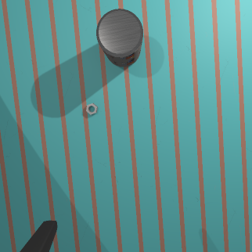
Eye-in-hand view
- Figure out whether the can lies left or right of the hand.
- Left, I think.
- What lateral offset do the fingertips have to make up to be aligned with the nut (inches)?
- About 4 inches left, I think.
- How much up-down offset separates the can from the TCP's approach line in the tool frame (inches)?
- I'd say 3 inches up.
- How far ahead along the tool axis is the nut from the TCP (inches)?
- 14 inches more.
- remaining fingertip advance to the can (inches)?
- Close to 10 inches.
